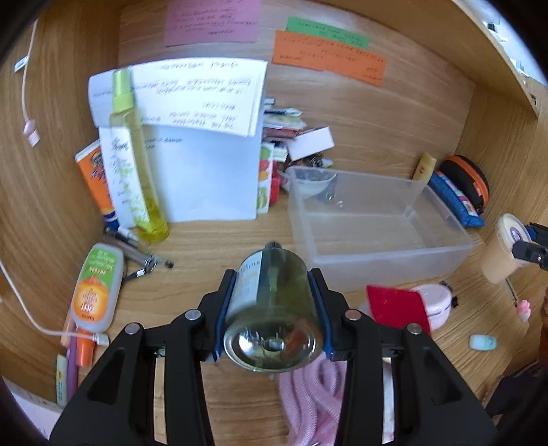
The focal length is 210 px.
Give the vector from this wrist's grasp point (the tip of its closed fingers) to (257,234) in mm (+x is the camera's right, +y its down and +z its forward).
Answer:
(-23, -18, 156)

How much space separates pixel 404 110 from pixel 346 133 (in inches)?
6.03

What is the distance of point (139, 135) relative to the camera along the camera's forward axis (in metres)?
0.171

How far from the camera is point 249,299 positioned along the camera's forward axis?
0.263ft

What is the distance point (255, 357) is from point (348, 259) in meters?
0.125

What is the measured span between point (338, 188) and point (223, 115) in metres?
0.212

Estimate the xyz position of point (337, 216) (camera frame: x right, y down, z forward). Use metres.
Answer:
(0.104, -0.009, 0.332)

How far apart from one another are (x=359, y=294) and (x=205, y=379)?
192 millimetres

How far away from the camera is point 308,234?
0.623ft

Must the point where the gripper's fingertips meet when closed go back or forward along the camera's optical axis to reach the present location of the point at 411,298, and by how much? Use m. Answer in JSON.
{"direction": "forward", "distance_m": 0.028}

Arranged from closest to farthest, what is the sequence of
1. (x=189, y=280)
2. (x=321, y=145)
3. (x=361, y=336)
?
(x=361, y=336), (x=189, y=280), (x=321, y=145)

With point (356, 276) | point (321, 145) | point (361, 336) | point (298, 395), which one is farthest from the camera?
point (321, 145)

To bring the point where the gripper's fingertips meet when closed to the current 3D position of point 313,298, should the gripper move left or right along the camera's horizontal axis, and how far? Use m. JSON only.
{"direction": "right", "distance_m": 0.019}

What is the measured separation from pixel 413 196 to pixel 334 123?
0.660 feet

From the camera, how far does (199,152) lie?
229mm

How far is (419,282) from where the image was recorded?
0.791 feet

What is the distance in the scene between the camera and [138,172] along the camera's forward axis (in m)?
0.189

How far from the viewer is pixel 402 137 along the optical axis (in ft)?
1.241

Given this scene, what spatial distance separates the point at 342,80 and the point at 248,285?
0.367m

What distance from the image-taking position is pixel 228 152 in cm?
23.5

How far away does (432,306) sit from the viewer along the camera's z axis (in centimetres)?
15.5

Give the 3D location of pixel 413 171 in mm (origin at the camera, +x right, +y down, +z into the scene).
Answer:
(360, -130, 445)

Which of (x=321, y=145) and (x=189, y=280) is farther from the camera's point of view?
(x=321, y=145)

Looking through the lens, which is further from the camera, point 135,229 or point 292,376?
point 135,229

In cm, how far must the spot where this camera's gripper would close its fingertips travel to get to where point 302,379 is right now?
9.3

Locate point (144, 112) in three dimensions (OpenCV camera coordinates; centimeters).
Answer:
(-13.3, -11.3, 16.5)

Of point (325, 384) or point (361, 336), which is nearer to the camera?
point (361, 336)
